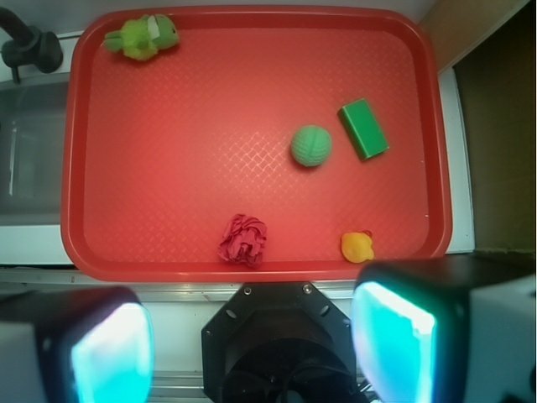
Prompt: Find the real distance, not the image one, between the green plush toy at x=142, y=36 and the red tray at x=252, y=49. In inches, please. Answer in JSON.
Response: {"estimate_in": 4.9}

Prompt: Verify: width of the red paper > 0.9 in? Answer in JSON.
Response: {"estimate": true}

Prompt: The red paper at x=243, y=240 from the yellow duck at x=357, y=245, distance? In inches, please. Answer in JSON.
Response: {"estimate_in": 4.7}

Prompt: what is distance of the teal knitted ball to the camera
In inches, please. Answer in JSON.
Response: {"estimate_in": 11.1}

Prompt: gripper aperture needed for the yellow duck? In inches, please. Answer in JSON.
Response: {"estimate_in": 1.3}

